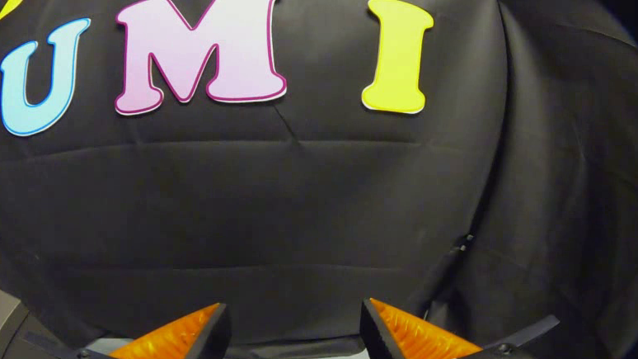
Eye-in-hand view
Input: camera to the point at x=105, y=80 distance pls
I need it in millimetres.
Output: 394
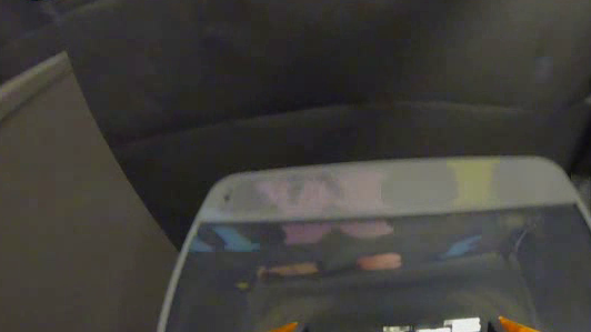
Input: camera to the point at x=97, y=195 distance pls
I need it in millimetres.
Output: 273
